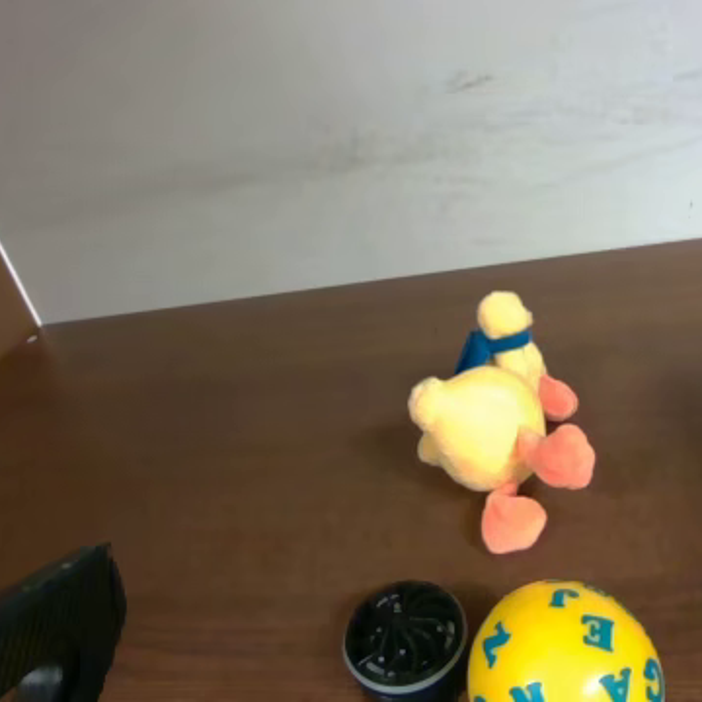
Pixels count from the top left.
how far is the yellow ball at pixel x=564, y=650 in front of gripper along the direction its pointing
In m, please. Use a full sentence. For the fingertips to be even with the yellow ball at pixel x=564, y=650, the arm must advance 0.073 m.
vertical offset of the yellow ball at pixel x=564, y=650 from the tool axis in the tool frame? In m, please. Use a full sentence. The up/down move of the end effector in its own frame that lines it up with the yellow ball at pixel x=564, y=650 is 0.107 m down.
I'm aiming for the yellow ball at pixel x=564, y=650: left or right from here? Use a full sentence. The yellow ball at pixel x=564, y=650 is positioned to the gripper's right.
